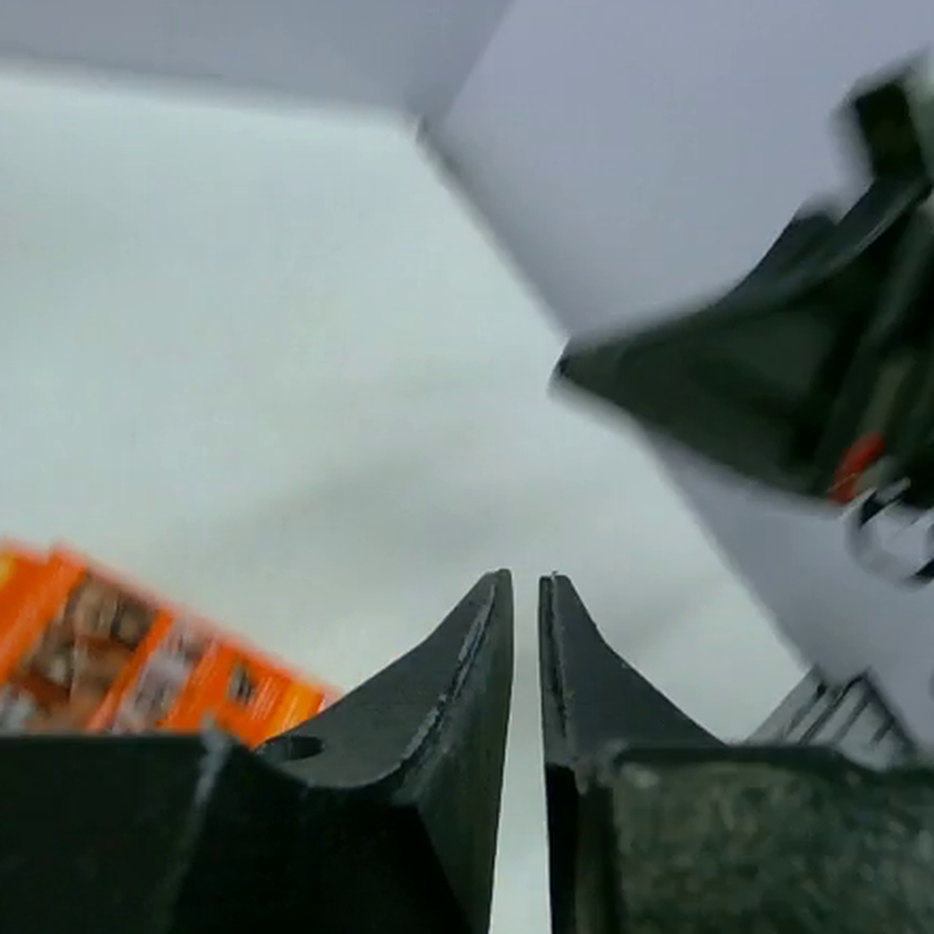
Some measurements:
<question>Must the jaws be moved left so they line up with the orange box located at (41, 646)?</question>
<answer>yes</answer>
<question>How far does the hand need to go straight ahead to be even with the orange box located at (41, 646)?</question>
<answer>9.7 cm.</answer>
